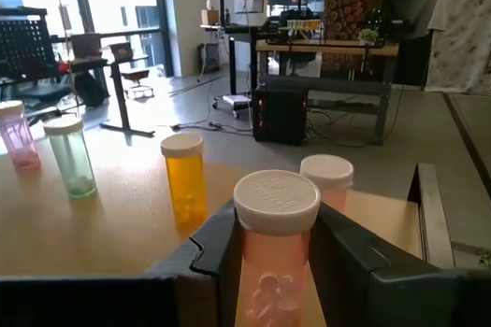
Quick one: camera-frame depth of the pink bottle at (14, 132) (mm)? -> About 278 mm.
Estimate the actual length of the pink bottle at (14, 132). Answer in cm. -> About 6.7 cm.
